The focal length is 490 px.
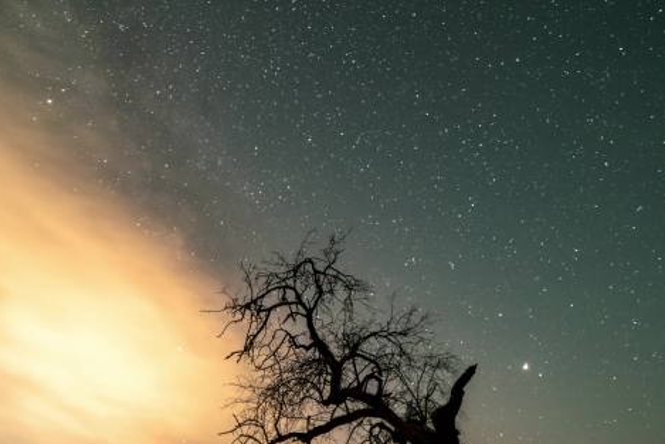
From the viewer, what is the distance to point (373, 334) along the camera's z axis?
12352 millimetres

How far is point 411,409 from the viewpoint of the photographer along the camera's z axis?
11.9 m

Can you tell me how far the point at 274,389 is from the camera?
1166cm

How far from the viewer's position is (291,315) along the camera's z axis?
12.8m

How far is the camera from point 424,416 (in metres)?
11.8
